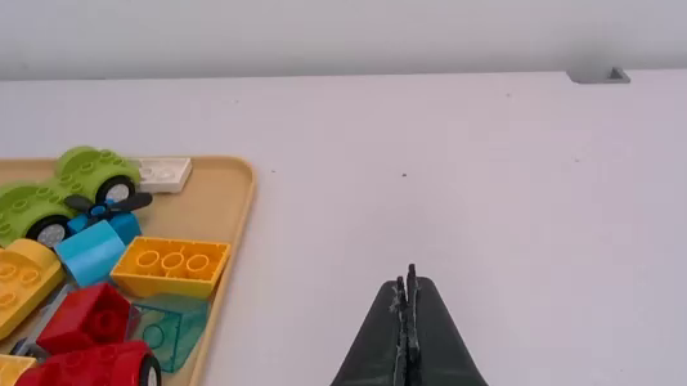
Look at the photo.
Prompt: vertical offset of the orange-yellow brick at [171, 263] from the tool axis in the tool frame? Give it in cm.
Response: down: 13.9

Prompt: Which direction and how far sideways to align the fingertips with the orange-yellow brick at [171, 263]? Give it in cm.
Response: left: 13.9

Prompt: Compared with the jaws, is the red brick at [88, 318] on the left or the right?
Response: left

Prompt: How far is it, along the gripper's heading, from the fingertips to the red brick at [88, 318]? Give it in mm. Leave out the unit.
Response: 123

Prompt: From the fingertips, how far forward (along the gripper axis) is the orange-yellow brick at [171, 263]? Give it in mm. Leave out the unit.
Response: 169

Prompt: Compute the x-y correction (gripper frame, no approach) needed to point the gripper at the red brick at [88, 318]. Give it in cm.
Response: left: 16.5 and down: 13.6

